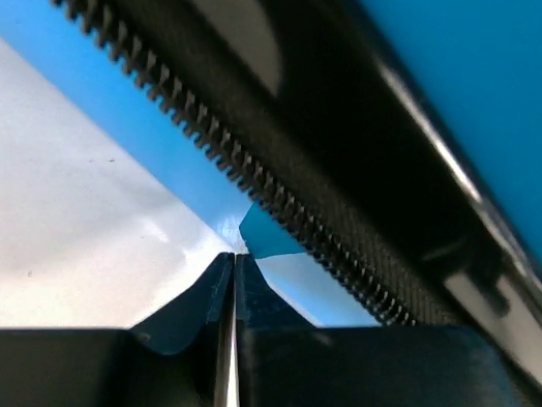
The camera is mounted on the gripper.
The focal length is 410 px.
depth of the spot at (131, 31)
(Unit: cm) 9.3
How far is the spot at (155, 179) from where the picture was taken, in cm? 15.5
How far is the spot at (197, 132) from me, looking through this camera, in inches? 4.2
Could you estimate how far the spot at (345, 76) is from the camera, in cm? 11.3
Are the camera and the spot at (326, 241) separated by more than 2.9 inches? yes
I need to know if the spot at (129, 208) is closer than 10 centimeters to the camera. no
